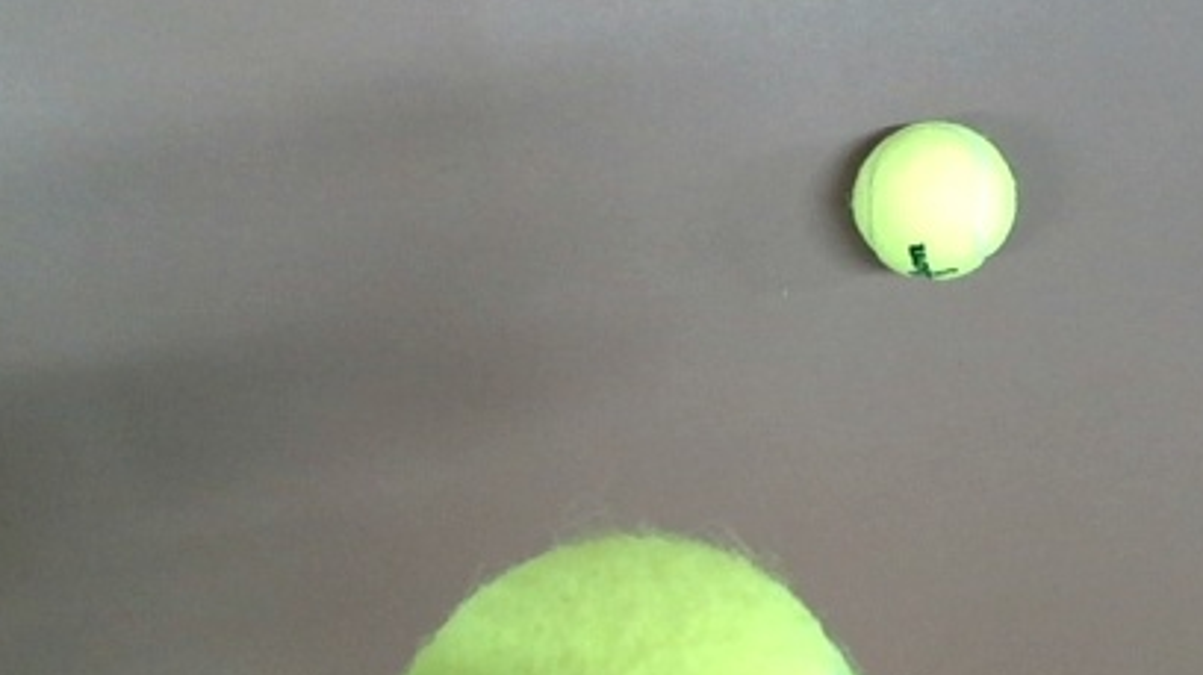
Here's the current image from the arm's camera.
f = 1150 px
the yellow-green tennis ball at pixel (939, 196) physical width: 6.4 cm
